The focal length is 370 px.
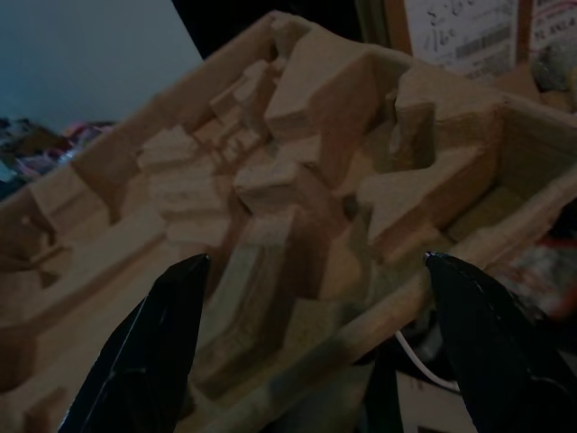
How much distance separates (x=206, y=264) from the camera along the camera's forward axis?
108 millimetres

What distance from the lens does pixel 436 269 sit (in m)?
0.10

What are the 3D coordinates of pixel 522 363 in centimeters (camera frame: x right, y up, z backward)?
(4.2, -2.7, -6.5)

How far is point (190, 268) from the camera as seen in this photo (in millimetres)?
98

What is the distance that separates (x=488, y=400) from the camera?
0.248ft

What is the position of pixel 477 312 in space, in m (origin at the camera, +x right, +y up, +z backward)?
(0.042, -0.022, -0.081)

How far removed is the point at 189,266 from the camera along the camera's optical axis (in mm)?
98

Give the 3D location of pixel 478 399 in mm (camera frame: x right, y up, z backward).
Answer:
(41, -40, -79)

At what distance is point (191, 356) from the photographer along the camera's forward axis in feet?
0.30

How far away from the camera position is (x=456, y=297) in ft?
0.30

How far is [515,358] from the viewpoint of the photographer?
2.66 inches

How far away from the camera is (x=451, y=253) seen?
11.3cm
